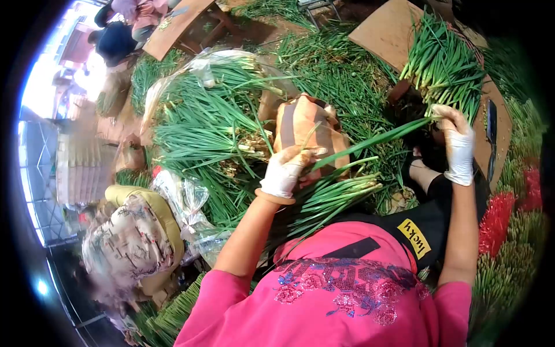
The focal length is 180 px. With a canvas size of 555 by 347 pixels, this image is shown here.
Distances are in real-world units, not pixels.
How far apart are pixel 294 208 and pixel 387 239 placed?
210 mm

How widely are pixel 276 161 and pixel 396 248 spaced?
0.293 metres

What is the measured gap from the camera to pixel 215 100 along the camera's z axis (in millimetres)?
449

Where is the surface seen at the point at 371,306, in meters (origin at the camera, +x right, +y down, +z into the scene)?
(0.108, 0.163, 0.154)

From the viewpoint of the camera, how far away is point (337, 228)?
1.065ft

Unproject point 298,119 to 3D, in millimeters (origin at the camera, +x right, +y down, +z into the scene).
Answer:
(30, -112, 354)

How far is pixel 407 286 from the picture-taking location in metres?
0.158

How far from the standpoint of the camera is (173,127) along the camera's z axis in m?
0.480

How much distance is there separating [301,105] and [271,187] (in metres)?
0.191

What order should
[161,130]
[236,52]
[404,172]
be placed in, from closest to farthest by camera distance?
[236,52]
[161,130]
[404,172]

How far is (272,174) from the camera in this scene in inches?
12.30

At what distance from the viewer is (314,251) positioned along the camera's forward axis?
0.302 m

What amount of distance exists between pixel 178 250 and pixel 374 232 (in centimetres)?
79.2

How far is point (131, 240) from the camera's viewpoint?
47.2 cm

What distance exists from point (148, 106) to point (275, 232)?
652 mm

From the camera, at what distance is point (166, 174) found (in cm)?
70.9

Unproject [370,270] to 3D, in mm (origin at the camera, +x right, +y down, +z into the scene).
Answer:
(119, 132, 198)

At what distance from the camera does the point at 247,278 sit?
0.302 meters

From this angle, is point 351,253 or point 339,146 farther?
point 339,146

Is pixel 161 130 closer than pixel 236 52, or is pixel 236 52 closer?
pixel 236 52

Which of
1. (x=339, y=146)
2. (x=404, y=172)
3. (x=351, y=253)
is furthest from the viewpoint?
(x=404, y=172)

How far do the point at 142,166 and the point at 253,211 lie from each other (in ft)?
4.278
